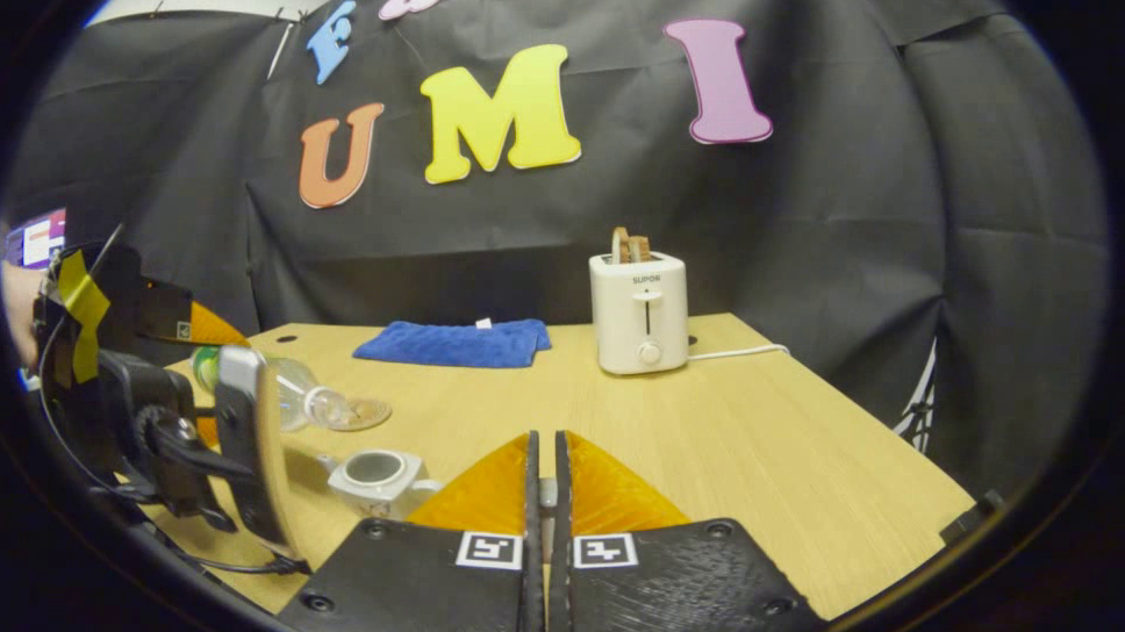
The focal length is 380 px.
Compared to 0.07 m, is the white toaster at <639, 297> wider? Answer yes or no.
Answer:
yes
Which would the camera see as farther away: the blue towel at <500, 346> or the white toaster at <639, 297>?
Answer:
the blue towel
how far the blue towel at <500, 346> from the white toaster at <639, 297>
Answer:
about 28.9 cm
